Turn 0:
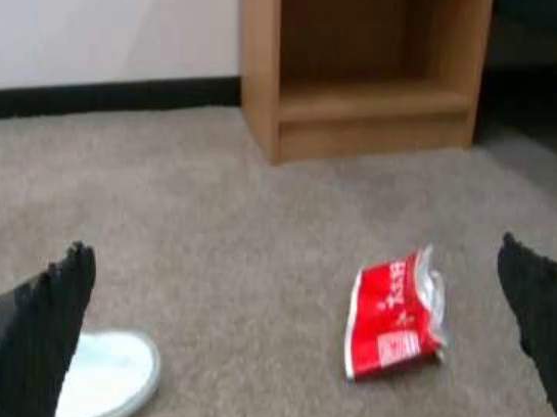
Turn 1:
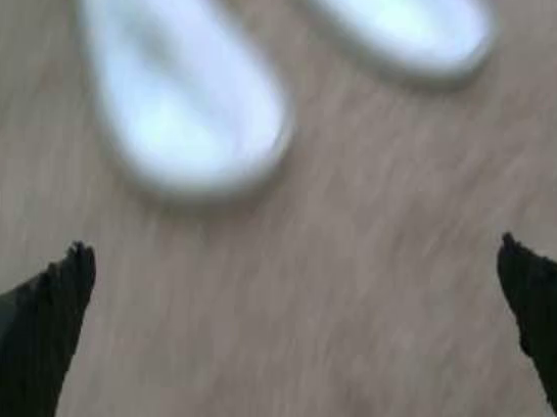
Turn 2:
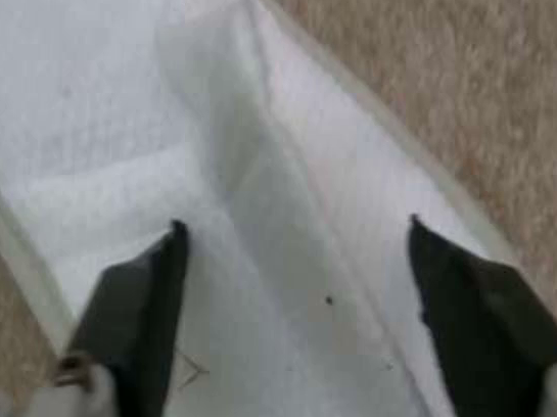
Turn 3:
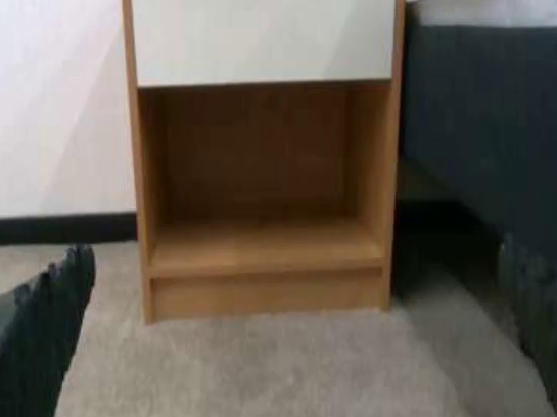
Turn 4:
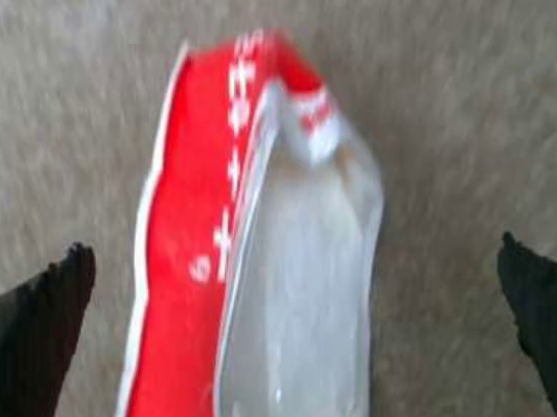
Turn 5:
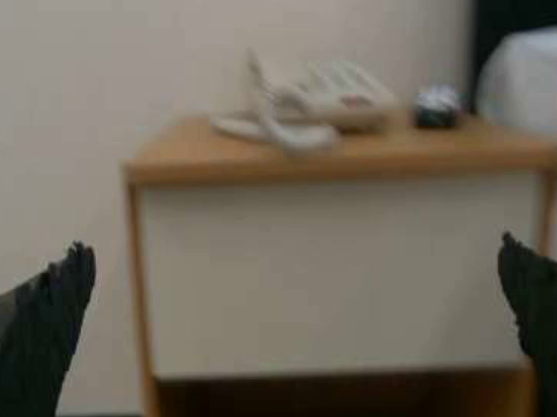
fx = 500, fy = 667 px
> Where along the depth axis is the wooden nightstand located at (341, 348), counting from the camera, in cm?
46.4cm
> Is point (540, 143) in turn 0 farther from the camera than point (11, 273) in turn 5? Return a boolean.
True
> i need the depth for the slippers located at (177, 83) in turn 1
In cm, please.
29.0cm
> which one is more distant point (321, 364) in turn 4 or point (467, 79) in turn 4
Point (467, 79) in turn 4
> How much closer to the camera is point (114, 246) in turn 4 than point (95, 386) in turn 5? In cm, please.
59.2cm
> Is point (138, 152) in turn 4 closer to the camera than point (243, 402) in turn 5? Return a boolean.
True
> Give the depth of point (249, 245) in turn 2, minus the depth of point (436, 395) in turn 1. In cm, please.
-10.0cm
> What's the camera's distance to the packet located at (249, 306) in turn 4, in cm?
14.3cm
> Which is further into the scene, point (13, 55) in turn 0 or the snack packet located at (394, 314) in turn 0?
Point (13, 55) in turn 0
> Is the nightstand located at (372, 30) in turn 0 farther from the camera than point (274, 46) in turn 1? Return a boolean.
True
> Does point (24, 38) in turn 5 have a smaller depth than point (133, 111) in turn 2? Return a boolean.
False
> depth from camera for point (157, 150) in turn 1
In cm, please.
27.8cm
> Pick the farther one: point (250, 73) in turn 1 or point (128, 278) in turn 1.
Point (250, 73) in turn 1
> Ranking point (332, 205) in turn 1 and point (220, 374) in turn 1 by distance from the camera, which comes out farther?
Point (332, 205) in turn 1
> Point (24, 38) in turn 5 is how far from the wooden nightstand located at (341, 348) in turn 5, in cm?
55.6cm
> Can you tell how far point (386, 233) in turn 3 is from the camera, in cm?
78.0cm
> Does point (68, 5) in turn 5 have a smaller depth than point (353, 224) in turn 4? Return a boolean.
False
